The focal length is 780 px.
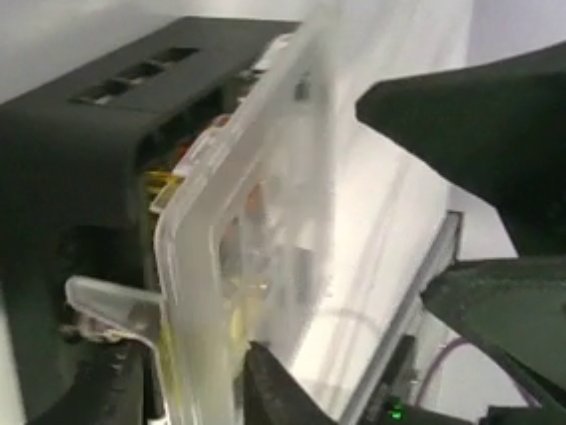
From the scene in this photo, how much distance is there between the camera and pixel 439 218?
68.7 cm

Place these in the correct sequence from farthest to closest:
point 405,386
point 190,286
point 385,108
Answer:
point 405,386 → point 385,108 → point 190,286

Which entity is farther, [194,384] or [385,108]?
[385,108]

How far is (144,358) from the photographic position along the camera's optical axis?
14.0 centimetres

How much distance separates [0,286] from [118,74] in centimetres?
4.8

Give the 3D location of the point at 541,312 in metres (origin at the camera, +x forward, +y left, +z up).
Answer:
(0.203, -0.064, -0.025)

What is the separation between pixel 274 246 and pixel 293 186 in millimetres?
16

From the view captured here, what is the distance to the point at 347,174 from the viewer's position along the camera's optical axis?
38.0cm

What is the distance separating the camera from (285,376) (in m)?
0.13

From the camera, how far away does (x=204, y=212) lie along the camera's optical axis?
0.13 meters

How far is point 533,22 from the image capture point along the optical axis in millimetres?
664

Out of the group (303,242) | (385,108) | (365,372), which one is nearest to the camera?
(303,242)

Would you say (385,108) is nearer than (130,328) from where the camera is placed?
No

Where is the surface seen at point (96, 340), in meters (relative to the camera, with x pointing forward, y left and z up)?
(0.146, 0.036, -0.025)

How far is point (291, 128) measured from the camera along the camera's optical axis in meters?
0.17

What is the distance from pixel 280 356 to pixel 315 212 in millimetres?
38

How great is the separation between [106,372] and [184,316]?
1.6 cm

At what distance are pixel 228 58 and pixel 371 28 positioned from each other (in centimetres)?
22.5

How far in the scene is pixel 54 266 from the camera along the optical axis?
0.451 ft

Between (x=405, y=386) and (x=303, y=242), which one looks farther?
(x=405, y=386)

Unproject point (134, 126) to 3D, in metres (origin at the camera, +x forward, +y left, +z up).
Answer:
(0.128, 0.025, 0.014)

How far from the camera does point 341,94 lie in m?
0.34
